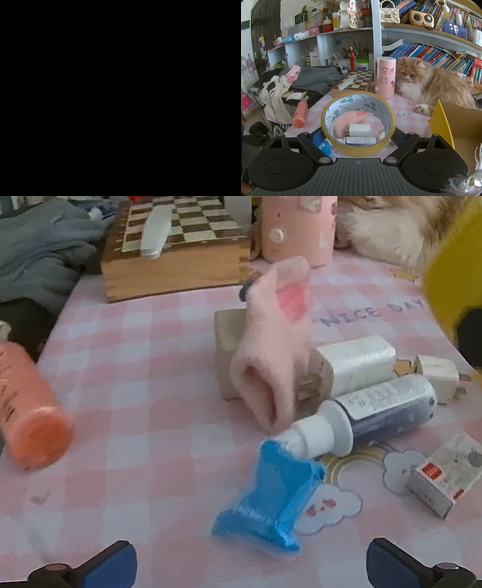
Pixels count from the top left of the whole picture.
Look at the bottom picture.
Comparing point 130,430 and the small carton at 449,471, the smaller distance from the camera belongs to the small carton at 449,471.
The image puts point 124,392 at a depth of 10.8 in.
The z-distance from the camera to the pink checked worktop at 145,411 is 10.3 in.
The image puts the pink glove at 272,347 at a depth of 8.8 in.
